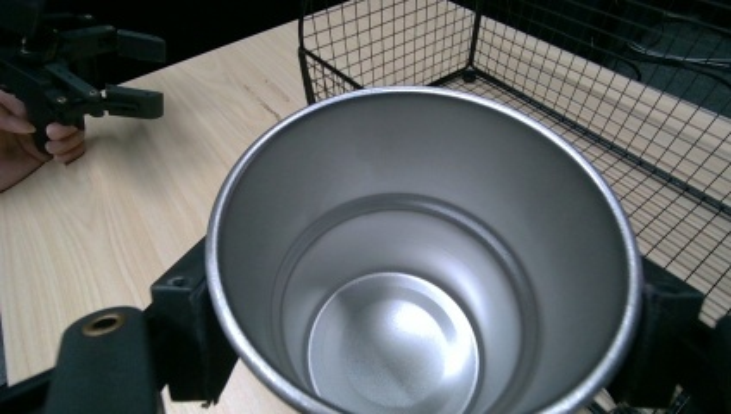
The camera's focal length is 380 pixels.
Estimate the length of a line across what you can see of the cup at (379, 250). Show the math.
Real size ≈ 7.1 cm
Edges: (206, 250), (637, 250)
Apparent size = 637 - 206 = 431 px
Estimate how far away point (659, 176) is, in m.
0.314
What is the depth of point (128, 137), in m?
0.391
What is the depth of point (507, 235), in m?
0.094
